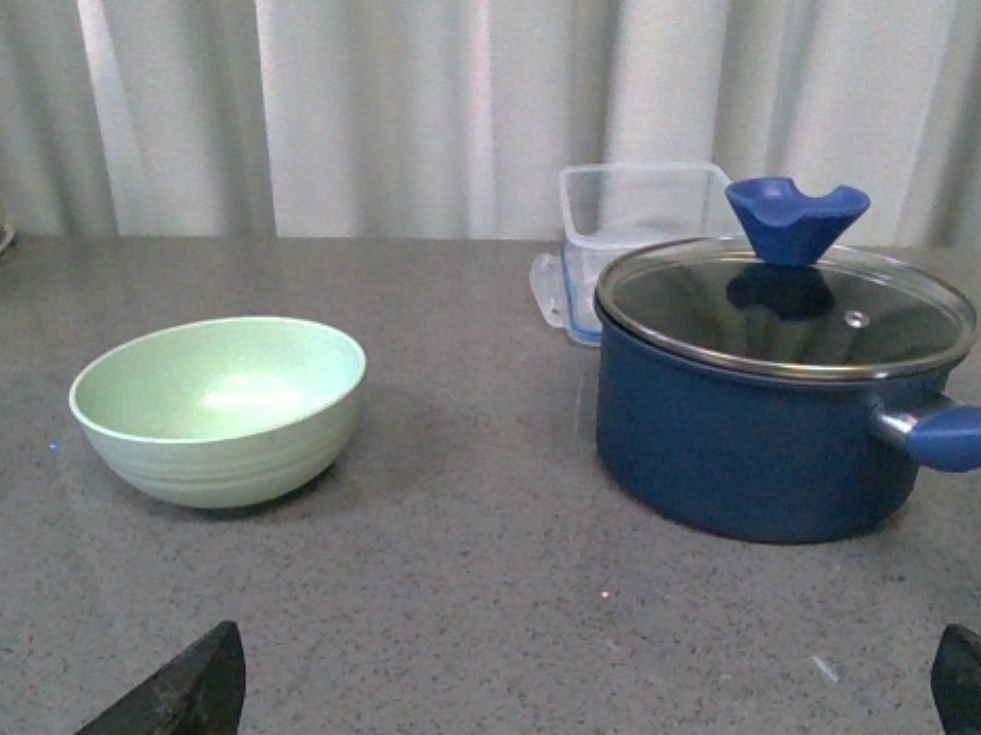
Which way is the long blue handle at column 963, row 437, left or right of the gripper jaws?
right
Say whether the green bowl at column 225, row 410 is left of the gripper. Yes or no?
yes
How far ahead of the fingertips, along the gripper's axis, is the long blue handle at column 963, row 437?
about 18.7 cm
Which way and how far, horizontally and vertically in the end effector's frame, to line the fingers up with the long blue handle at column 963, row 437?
right 15.6 cm, then down 7.4 cm
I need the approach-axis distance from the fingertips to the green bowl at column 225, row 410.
about 32.5 cm
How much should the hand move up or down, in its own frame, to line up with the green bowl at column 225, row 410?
down 13.3 cm
